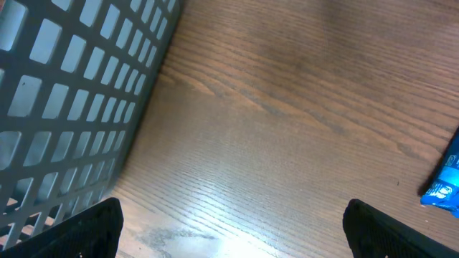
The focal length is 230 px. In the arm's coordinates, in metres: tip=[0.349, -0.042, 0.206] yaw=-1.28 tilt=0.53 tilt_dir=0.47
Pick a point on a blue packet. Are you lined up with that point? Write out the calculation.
Blue packet: at (440, 196)
Spot straight below the gripper: (246, 165)
Gap right in the picture ≈ 0.225 m
Gap up in the picture ≈ -0.031 m
Picture right, in the arm's axes = (cos(yaw), sin(yaw)) = (cos(-1.28), sin(-1.28)) = (0.287, -0.958)
Picture up, in the arm's axes = (-sin(yaw), cos(yaw)) = (0.958, 0.287)
Move = gap right · picture right + gap up · picture up = 0.225 · (0.287, -0.958) + (-0.031) · (0.958, 0.287) = (0.035, -0.224) m
Goal = tip + move = (0.349, -0.042) + (0.035, -0.224) = (0.384, -0.266) m
Distance to move = √(0.035² + (-0.224)²) = 0.227 m
Lined up (within 0.02 m)? 0.227 ≥ 0.02, so no
